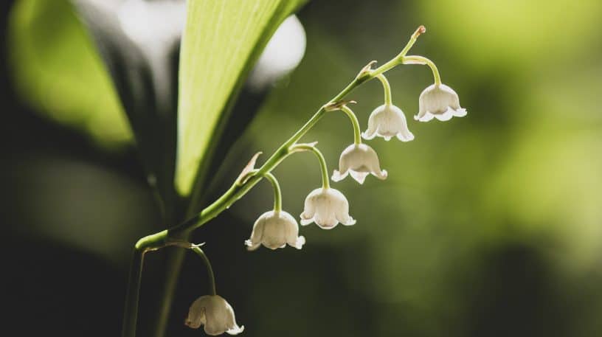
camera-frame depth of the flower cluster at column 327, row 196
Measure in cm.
around 11.7 centimeters
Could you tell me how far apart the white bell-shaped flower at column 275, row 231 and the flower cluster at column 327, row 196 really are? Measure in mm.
around 9 millimeters
